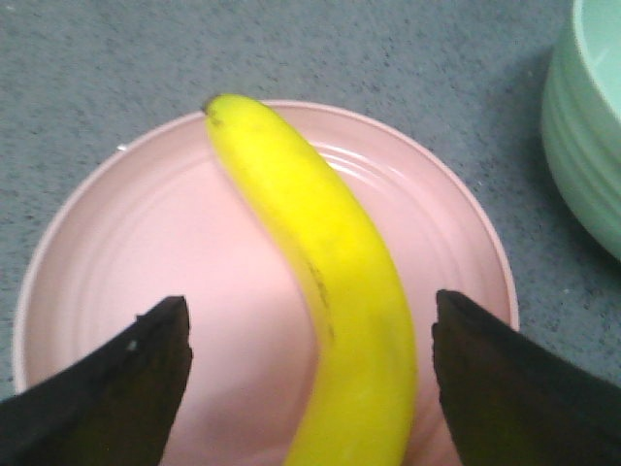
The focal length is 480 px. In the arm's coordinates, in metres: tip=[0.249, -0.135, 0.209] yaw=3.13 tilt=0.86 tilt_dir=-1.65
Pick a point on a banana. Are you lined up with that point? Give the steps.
Banana: pixel (356, 419)
Where the gripper would land if it went straight down: (283, 401)
Gap right in the image ≈ 0.021 m
Gap up in the image ≈ -0.010 m
Image right, in the arm's axes = (cos(yaw), sin(yaw)) = (cos(3.13), sin(3.13)) = (-1.000, 0.012)
Image up, in the arm's axes = (-sin(yaw), cos(yaw)) = (-0.012, -1.000)
Move = gap right * image right + gap up * image up = 0.021 * (-1.000, 0.012) + (-0.010) * (-0.012, -1.000) = (-0.021, 0.010) m
New position = tip + move = (0.249, -0.135) + (-0.021, 0.010) = (0.228, -0.125) m
Distance to move = sqrt((-0.021)^2 + 0.010^2) = 0.023 m
Lined up (within 0.02 m)? 0.023 >= 0.02, so no
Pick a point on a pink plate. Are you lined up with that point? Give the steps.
Pink plate: pixel (156, 225)
Where the gripper would land if it went straight down: (283, 401)
Gap right in the image ≈ -0.064 m
Gap up in the image ≈ 0.077 m
Image right, in the arm's axes = (cos(yaw), sin(yaw)) = (cos(3.13), sin(3.13)) = (-1.000, 0.012)
Image up, in the arm's axes = (-sin(yaw), cos(yaw)) = (-0.012, -1.000)
Move = gap right * image right + gap up * image up = -0.064 * (-1.000, 0.012) + 0.077 * (-0.012, -1.000) = (0.063, -0.078) m
New position = tip + move = (0.249, -0.135) + (0.063, -0.078) = (0.312, -0.213) m
Distance to move = sqrt(0.063^2 + (-0.078)^2) = 0.100 m
Lined up (within 0.02 m)? 0.100 >= 0.02, so no
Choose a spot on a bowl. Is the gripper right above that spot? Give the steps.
Bowl: pixel (580, 114)
Where the gripper would land if it went straight down: (283, 401)
Gap right in the image ≈ 0.108 m
Gap up in the image ≈ 0.101 m
Image right, in the arm's axes = (cos(yaw), sin(yaw)) = (cos(3.13), sin(3.13)) = (-1.000, 0.012)
Image up, in the arm's axes = (-sin(yaw), cos(yaw)) = (-0.012, -1.000)
Move = gap right * image right + gap up * image up = 0.108 * (-1.000, 0.012) + 0.101 * (-0.012, -1.000) = (-0.109, -0.100) m
New position = tip + move = (0.249, -0.135) + (-0.109, -0.100) = (0.140, -0.235) m
Distance to move = sqrt((-0.109)^2 + (-0.100)^2) = 0.148 m
Lined up (within 0.02 m)? 0.148 >= 0.02, so no
